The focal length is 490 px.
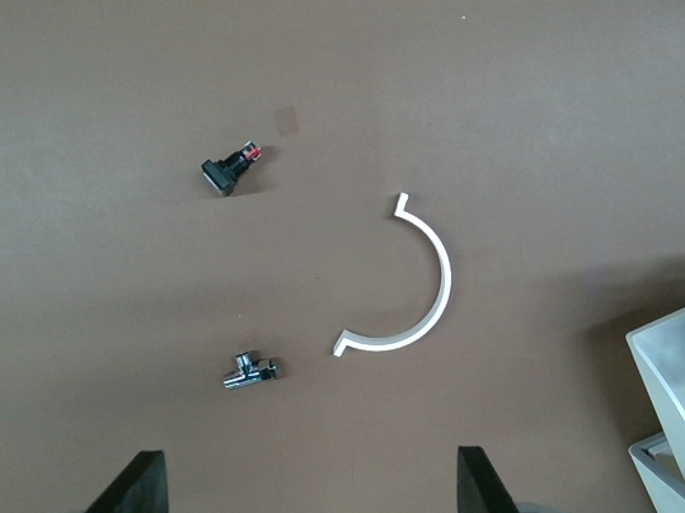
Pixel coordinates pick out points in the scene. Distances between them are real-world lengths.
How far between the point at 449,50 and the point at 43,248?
49.9 cm

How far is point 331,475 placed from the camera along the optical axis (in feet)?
1.912

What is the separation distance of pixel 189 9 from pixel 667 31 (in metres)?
0.502

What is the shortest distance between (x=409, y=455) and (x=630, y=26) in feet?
1.741

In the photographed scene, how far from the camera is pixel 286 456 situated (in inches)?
22.89

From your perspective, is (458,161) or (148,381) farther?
(148,381)

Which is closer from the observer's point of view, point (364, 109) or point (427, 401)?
point (364, 109)

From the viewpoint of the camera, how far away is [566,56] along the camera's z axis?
0.522 meters

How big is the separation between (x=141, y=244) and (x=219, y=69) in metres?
0.211

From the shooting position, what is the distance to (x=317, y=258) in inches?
21.75

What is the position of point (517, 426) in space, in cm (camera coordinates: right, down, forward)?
(20.7, 20.0, 57.0)

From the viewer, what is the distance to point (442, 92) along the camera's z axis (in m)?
0.529

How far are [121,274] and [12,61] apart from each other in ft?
0.837

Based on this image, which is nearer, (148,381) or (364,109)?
(364,109)

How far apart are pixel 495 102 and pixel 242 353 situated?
0.394m

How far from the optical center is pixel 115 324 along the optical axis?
56.8 centimetres

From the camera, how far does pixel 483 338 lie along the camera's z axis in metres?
0.558

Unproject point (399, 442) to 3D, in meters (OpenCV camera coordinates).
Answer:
(0.068, 0.221, 0.576)

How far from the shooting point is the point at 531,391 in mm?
564

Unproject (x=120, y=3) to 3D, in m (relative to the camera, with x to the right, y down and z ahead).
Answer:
(-0.235, -0.267, 0.527)

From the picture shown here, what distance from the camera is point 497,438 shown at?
1.877 ft
